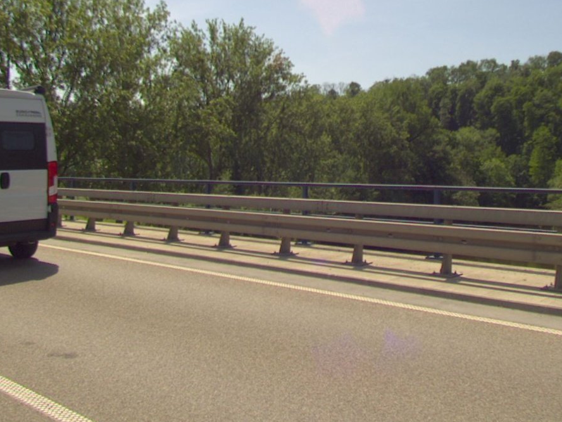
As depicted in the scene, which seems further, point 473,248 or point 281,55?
point 281,55

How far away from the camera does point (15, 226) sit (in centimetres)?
744

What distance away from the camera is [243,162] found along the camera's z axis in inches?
2788

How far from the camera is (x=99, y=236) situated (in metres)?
8.35

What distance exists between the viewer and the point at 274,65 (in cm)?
7147

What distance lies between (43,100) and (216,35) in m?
64.6

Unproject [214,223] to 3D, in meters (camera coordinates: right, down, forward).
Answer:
(-1.04, 0.20, 9.99)

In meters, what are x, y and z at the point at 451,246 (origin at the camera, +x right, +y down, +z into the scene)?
(1.95, 0.39, 7.26)

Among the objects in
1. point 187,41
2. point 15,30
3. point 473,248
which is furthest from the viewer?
point 187,41

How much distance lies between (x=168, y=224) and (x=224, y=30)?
6639 cm

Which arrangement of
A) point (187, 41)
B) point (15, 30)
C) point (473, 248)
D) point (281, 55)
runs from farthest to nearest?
point (281, 55), point (187, 41), point (15, 30), point (473, 248)

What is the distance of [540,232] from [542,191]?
1.62ft

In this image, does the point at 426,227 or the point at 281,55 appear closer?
the point at 426,227

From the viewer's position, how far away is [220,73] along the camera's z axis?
224 feet

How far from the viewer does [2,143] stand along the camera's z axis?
7363 mm

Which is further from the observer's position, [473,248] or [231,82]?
[231,82]

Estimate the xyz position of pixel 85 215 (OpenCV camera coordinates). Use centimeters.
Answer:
(-250, 5, 815)

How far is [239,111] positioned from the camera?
223ft

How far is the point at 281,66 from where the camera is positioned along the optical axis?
7123 cm

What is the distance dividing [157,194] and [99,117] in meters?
3.21

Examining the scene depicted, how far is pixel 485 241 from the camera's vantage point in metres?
7.01

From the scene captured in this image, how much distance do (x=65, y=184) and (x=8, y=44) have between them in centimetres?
4077

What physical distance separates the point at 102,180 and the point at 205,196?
3803 mm
